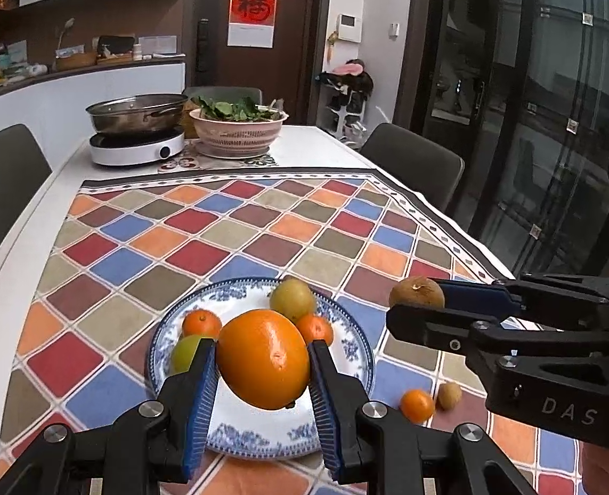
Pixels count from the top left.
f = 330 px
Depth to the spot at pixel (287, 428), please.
23.8 cm
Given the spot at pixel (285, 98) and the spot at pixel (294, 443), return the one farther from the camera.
the spot at pixel (285, 98)
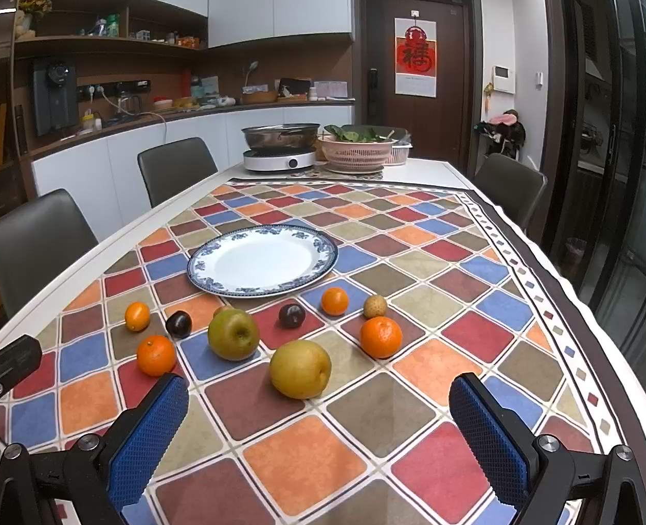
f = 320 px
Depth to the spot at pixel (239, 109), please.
198.2 cm
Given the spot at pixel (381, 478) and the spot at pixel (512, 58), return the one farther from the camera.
the spot at pixel (512, 58)
